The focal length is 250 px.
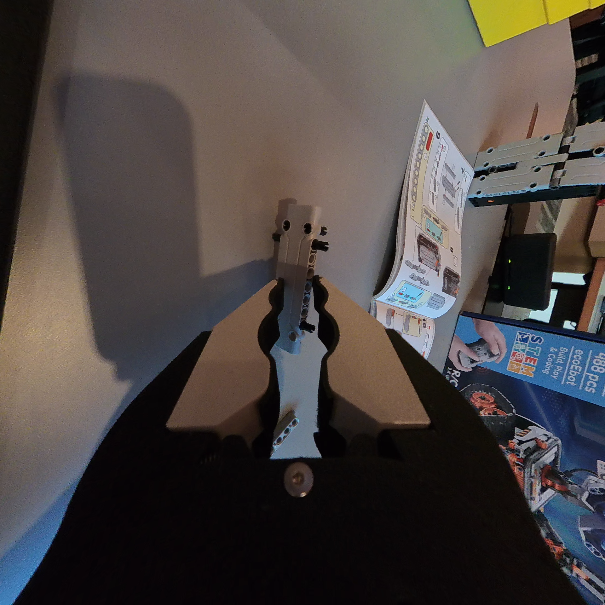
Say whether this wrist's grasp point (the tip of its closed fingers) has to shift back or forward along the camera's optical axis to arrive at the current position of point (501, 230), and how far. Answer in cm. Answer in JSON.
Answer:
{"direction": "forward", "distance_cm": 24.5}

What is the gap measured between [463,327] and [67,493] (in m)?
0.405

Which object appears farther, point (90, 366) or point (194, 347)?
point (90, 366)

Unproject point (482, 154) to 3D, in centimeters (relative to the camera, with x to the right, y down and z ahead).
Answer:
(21.2, -17.4, 29.9)

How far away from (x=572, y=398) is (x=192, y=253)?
1.227 feet

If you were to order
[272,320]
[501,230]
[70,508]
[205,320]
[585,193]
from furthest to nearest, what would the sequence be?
[501,230] → [585,193] → [205,320] → [272,320] → [70,508]

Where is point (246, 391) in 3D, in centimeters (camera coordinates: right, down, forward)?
(-1.6, 2.5, 7.2)

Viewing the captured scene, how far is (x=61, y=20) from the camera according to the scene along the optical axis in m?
0.092

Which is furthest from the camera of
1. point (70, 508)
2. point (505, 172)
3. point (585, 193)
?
point (505, 172)

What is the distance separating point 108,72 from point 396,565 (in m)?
0.174

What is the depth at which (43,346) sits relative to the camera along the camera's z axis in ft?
0.344

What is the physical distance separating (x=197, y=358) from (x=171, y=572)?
5.2 centimetres

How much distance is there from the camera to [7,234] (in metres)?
0.089

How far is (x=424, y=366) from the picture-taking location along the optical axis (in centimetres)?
8.0

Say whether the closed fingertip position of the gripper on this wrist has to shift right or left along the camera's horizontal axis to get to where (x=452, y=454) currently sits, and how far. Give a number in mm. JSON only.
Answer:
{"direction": "right", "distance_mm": 36}

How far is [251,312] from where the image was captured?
10.5 cm

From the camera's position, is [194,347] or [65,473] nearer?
[194,347]

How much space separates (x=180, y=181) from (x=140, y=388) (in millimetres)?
106

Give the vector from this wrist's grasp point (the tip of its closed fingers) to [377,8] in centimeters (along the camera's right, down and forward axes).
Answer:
(5.4, -19.1, 2.3)

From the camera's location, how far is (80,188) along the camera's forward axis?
0.103 metres

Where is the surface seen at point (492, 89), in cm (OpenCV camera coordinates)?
(22.3, -25.0, 29.7)

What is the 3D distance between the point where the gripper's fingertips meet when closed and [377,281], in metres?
0.105

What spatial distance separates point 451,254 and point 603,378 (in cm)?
18.1

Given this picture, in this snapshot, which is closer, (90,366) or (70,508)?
(70,508)

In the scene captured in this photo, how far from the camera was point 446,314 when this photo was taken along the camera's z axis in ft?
1.092

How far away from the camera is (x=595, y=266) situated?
1.137 m

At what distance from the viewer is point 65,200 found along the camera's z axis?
101 mm
